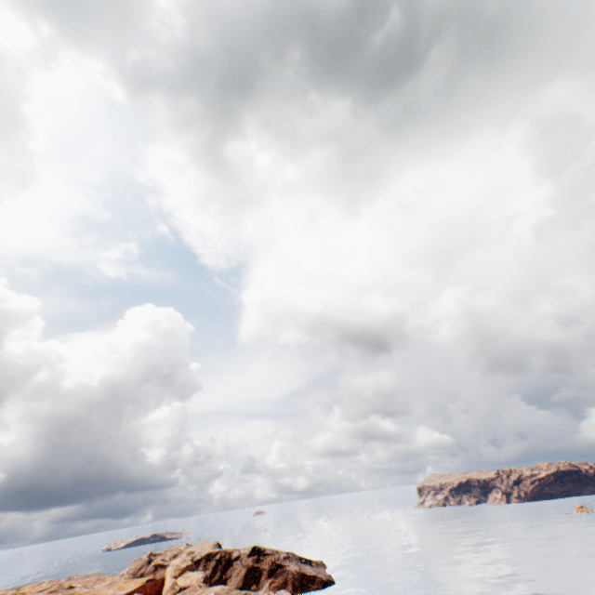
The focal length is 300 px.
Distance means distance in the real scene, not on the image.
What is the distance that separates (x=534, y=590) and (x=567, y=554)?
90.0 feet

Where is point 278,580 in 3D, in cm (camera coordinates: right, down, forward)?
(-473, 7024, 7381)

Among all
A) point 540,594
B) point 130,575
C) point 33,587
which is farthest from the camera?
point 130,575

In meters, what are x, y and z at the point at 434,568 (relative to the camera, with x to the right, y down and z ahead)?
(34.92, 69.00, 75.75)

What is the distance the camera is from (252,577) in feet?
245

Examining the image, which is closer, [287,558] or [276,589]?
[276,589]

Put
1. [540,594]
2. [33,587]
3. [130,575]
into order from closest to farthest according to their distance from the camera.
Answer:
1. [540,594]
2. [33,587]
3. [130,575]

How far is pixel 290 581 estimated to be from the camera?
7331 centimetres

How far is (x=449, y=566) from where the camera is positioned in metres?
75.6

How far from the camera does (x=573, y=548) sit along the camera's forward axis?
7594 centimetres

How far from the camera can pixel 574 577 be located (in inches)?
2356

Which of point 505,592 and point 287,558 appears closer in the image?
point 505,592

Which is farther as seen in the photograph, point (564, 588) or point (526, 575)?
point (526, 575)

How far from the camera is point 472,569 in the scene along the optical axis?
235 ft

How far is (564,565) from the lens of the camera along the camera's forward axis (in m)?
66.3

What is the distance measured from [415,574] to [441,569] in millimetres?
6906

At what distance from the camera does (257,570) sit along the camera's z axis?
75.7 metres

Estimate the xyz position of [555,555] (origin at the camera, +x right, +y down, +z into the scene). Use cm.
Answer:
(6347, 6347, 7319)

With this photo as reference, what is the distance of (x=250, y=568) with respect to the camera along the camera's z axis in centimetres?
7594

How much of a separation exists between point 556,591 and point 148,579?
8074 cm

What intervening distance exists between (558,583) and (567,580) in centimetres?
247

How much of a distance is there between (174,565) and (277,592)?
1447 inches

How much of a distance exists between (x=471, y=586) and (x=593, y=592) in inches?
803
